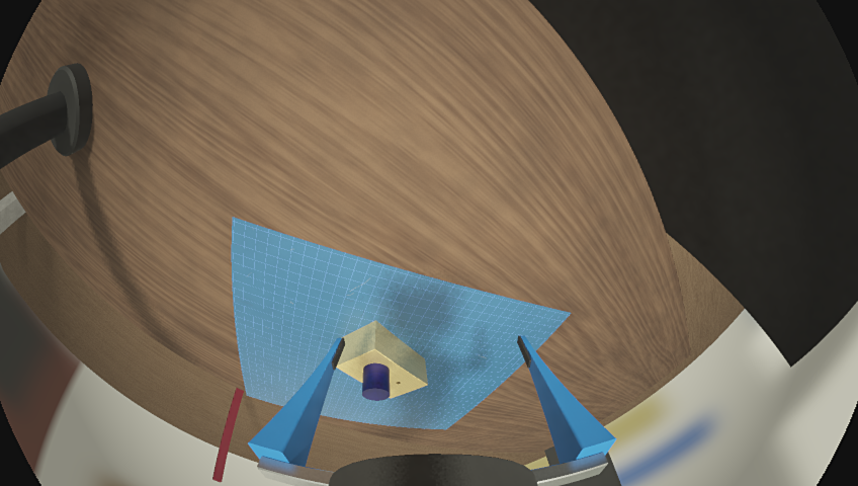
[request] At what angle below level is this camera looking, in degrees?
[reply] 57
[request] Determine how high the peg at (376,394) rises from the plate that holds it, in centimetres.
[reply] 2.6
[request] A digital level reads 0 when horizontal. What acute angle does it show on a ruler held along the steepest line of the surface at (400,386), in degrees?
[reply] 0
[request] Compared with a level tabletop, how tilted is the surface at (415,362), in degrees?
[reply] 90
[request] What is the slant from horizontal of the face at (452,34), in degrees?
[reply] 0
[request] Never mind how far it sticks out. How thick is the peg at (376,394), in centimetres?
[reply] 2.5
